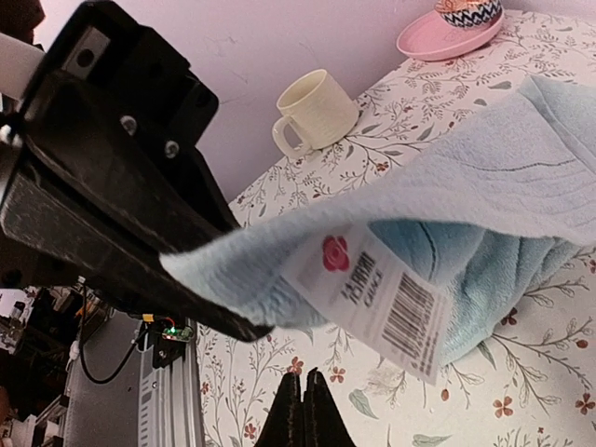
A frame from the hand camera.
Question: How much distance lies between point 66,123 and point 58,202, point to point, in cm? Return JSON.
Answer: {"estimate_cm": 2.0}

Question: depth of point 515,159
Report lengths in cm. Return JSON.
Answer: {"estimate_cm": 21.2}

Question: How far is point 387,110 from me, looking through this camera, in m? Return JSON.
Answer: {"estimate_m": 0.421}

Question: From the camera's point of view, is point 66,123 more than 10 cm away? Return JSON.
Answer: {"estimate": false}

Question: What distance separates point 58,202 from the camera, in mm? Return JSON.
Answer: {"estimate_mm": 60}

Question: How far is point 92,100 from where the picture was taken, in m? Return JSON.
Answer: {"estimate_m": 0.063}

